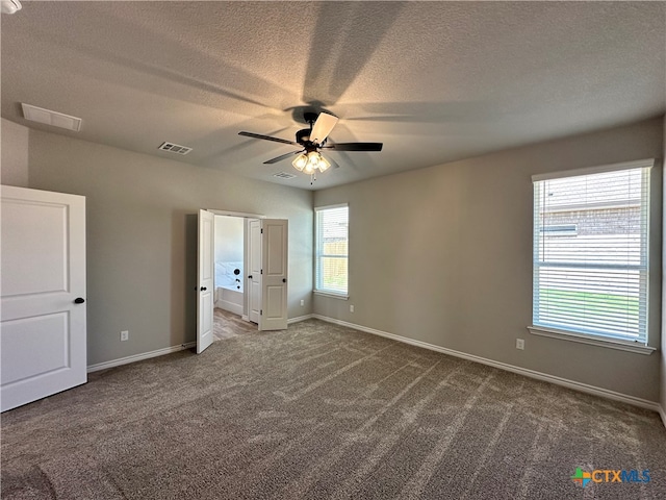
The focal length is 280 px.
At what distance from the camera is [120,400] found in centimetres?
271

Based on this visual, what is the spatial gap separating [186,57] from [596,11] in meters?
2.37

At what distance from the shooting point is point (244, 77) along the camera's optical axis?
80.1 inches

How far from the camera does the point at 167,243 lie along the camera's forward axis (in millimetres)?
3986

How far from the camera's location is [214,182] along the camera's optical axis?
4477 millimetres

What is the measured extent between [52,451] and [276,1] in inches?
129

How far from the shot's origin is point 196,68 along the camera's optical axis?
1931mm

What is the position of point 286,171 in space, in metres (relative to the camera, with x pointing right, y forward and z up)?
(-0.74, 4.48, 1.26)

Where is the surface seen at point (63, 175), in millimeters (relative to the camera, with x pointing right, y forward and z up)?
(-3058, 3166, 846)

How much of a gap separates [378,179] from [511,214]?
2.15 meters

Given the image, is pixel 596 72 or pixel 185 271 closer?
pixel 596 72

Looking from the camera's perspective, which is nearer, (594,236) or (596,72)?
(596,72)

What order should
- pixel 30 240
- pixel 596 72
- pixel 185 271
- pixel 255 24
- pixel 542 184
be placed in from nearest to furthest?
pixel 255 24, pixel 596 72, pixel 30 240, pixel 542 184, pixel 185 271

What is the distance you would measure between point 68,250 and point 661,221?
5.85 m

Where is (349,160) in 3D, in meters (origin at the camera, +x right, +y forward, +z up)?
(0.23, 3.91, 1.25)

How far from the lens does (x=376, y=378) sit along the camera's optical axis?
10.6ft

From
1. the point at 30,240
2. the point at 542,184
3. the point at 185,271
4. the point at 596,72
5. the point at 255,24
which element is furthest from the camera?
the point at 185,271

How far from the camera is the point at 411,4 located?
1410 millimetres

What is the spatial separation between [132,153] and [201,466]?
3670 mm

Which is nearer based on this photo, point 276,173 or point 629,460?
point 629,460

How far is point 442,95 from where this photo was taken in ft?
7.32

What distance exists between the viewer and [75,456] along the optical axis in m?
1.98

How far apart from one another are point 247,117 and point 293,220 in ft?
10.0
